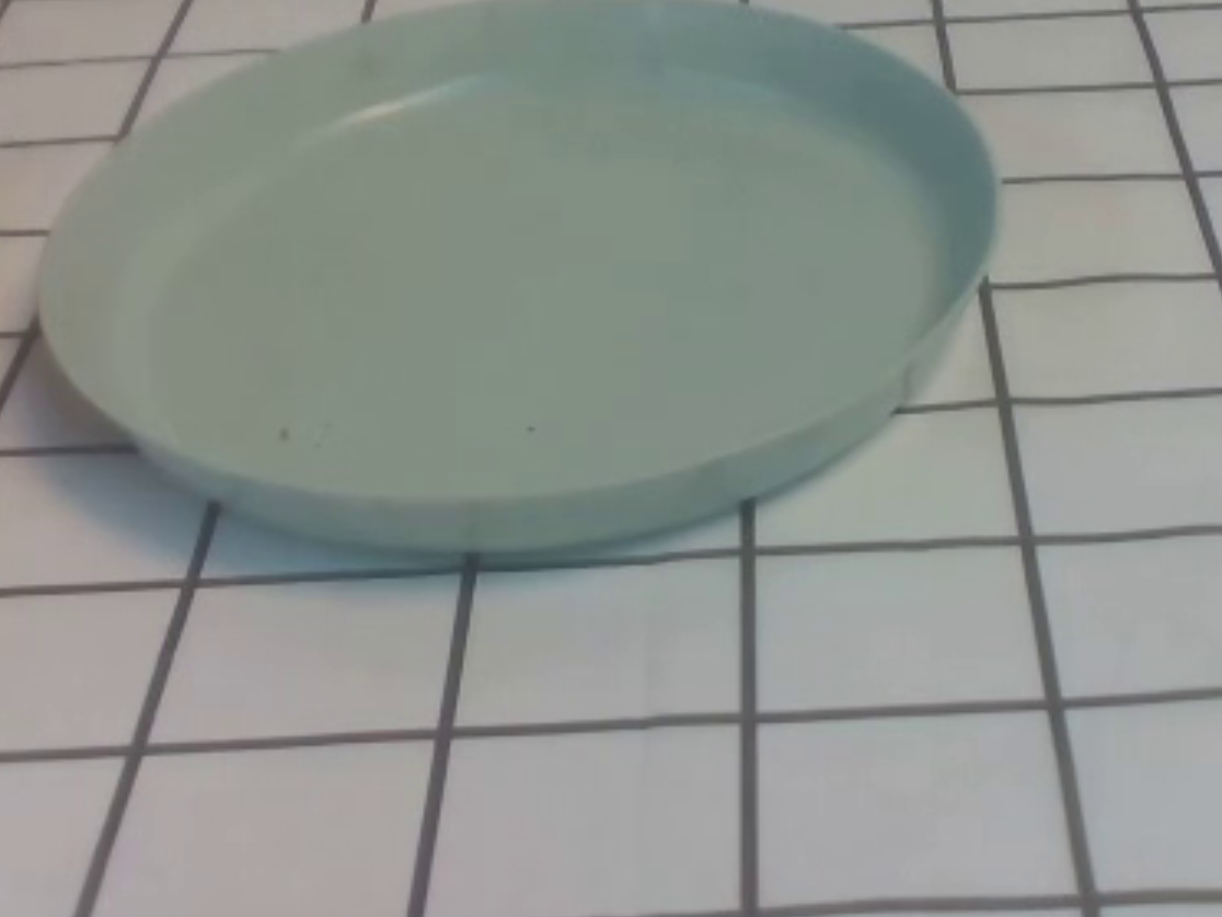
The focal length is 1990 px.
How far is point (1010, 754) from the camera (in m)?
0.322
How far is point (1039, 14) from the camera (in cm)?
51.4
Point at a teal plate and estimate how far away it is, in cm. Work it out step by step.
Position in the image: (514, 274)
Opposite edges: (41, 276), (977, 276)
Size in the image = 977 − 41 = 936 px
Physical size ≈ 18.7 cm
Distance from the camera = focal length × physical size ÷ size in the image = 1990 × 18.7 ÷ 936 = 39.8 cm
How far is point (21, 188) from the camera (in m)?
0.460
